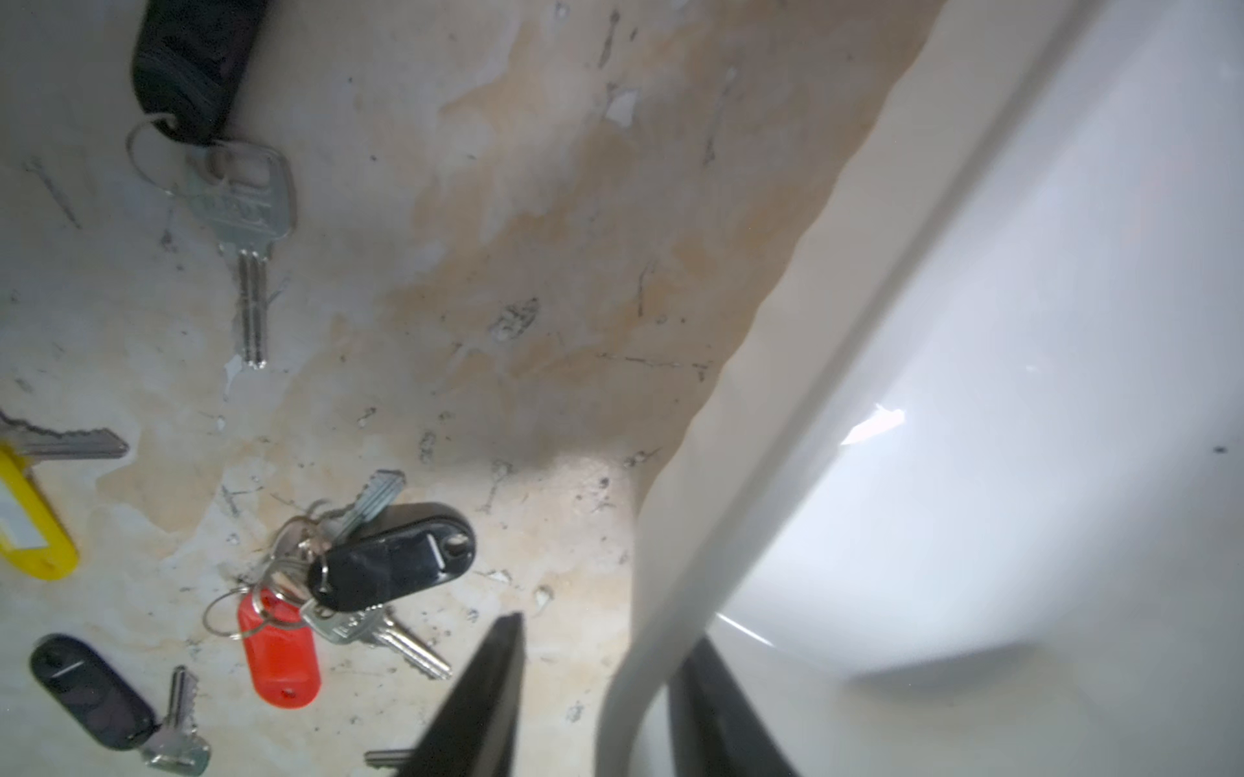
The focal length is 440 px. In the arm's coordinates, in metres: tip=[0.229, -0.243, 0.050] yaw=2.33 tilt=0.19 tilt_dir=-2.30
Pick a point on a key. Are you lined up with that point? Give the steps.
Key: at (248, 214)
Going straight down, the gripper lands at: (610, 530)
Offset right in the image ~ -0.088 m
Offset up in the image ~ 0.084 m
Image right, in the arm's axes = (cos(yaw), sin(yaw)) = (cos(2.33), sin(2.33)) = (-0.688, 0.725)
Image up, in the arm's axes = (-sin(yaw), cos(yaw)) = (-0.725, -0.688)
Move = offset right * image right + offset up * image up = -0.088 * (-0.688, 0.725) + 0.084 * (-0.725, -0.688) = (0.000, -0.122) m
New position = tip + move = (0.229, -0.243) + (0.000, -0.122) = (0.229, -0.365) m
Distance to move = sqrt(0.000**2 + (-0.122)**2) = 0.122 m
Lined up (within 0.02 m)? 0.122 >= 0.02, so no
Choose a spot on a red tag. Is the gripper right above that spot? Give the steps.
Red tag: at (282, 662)
Going straight down, the gripper lands at: (610, 530)
Offset right in the image ~ -0.112 m
Offset up in the image ~ -0.051 m
Image right, in the arm's axes = (cos(yaw), sin(yaw)) = (cos(2.33), sin(2.33)) = (-0.688, 0.725)
Image up, in the arm's axes = (-sin(yaw), cos(yaw)) = (-0.725, -0.688)
Move = offset right * image right + offset up * image up = -0.112 * (-0.688, 0.725) + (-0.051) * (-0.725, -0.688) = (0.114, -0.046) m
New position = tip + move = (0.229, -0.243) + (0.114, -0.046) = (0.343, -0.289) m
Distance to move = sqrt(0.114**2 + (-0.046)**2) = 0.123 m
Lined up (within 0.02 m)? 0.123 >= 0.02, so no
